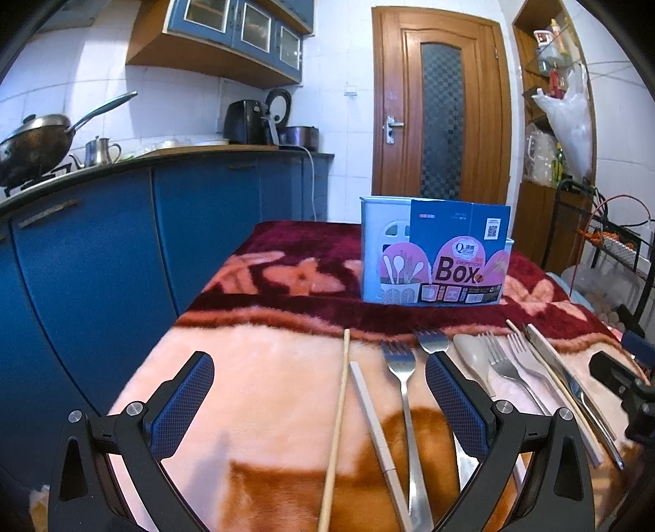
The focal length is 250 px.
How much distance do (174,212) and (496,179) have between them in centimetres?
161.3

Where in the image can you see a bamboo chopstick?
(337, 422)

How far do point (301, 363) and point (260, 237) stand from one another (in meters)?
0.318

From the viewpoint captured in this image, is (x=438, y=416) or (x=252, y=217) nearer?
(x=438, y=416)

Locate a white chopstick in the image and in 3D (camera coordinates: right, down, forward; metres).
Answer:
(374, 422), at (0.032, 0.087, 0.135)

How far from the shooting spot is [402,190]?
1414mm

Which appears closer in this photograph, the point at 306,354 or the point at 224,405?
the point at 224,405

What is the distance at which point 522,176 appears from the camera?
1002mm

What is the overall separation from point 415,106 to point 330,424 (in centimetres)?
160.0

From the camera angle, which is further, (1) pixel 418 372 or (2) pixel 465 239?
(2) pixel 465 239

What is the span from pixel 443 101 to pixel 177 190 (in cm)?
146.3

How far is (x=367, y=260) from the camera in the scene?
26.4 cm

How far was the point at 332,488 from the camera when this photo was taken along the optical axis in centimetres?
9.8

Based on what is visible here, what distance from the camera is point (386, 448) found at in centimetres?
11.7

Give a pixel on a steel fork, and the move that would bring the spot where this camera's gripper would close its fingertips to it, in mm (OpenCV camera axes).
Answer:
[403, 393], offset (55, 43, 24)

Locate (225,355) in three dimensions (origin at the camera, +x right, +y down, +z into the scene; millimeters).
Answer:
(-79, 61, 191)

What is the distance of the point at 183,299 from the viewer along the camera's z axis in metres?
0.668

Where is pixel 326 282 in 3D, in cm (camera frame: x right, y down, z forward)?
(0.6, 0.4, 32.1)

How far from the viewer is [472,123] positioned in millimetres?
1079

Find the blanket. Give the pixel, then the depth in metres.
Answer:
(262, 381), 0.169 metres

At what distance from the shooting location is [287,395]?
15.8cm
